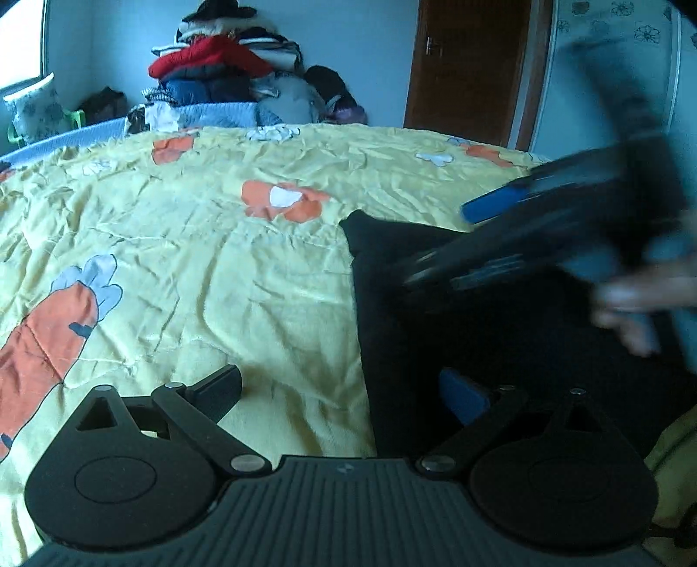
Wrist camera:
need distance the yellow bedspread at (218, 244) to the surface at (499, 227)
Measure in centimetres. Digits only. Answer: 20.8
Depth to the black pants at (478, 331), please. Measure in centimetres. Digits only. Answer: 17.5
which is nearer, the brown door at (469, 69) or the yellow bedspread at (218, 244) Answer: yellow bedspread
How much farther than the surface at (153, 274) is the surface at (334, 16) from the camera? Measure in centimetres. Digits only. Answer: 151.6
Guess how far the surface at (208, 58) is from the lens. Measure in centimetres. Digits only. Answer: 127.6
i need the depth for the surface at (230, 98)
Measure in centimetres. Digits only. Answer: 145.5
